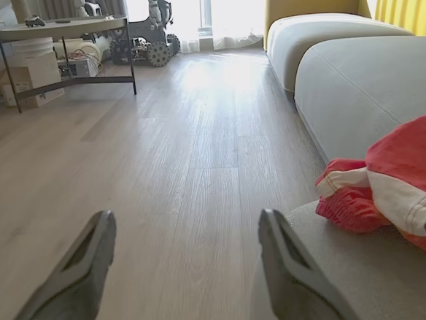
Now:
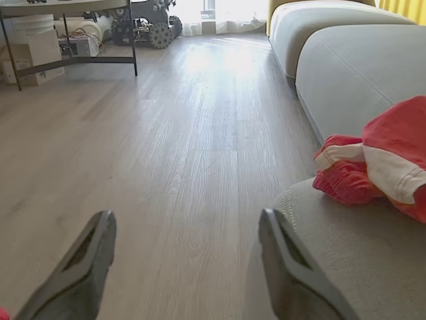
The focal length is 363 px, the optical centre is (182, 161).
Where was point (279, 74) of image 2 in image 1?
[277, 88]
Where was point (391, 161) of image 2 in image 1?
[398, 189]
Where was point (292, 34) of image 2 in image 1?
[289, 49]
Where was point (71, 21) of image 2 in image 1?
[70, 43]
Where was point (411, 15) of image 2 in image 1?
[407, 26]
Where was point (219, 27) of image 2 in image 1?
[217, 43]
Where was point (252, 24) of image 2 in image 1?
[249, 39]
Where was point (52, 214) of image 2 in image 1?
[52, 239]
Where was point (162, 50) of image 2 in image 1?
[160, 68]
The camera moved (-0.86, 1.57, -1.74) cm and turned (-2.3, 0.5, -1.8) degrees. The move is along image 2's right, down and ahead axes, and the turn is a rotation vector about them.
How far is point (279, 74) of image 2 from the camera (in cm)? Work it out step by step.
In image 1: (277, 88)
Lens distortion: small
Without the rotation = (277, 88) rotated by (2.3, -0.5, 1.8) degrees = (277, 76)
Disparity in x = 277 − 279 = -2 px, too small to triangulate
Estimated depth ≈ 224.3 cm
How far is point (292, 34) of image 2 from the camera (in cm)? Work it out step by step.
In image 1: (289, 49)
Lens distortion: small
Without the rotation = (289, 49) rotated by (2.3, -0.5, 1.8) degrees = (291, 37)
Disparity in y = 37 − 34 = 3 px, too small to triangulate
Estimated depth ≈ 174.3 cm
